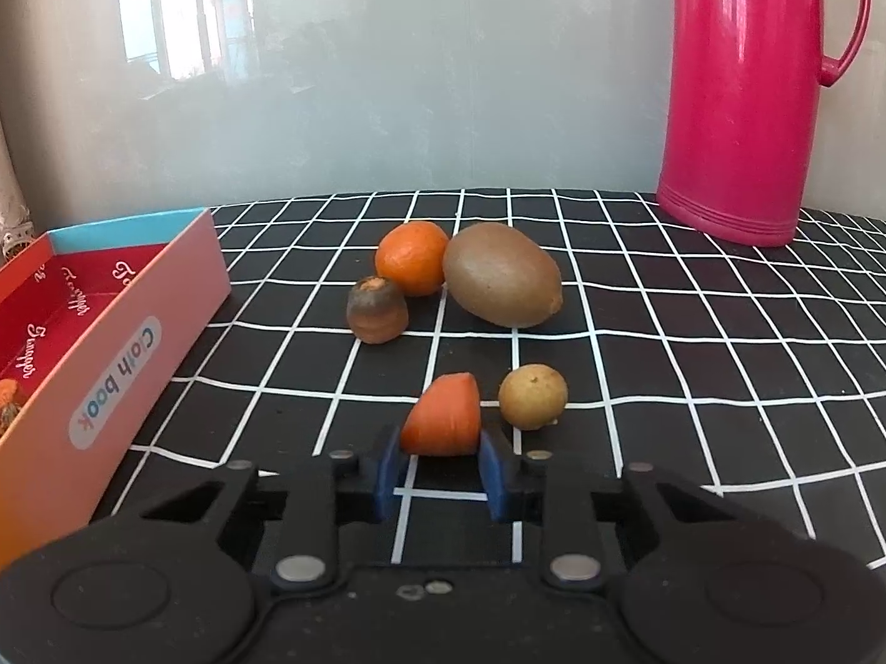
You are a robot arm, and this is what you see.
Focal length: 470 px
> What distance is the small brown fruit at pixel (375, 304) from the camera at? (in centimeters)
~22.2 cm
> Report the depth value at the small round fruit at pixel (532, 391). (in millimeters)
~165 mm
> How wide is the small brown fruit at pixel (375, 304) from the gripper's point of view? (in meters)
~0.030 m
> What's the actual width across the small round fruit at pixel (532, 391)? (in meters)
~0.026 m
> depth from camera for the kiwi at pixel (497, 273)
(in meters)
~0.211 m
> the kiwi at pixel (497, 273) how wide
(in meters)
~0.062 m
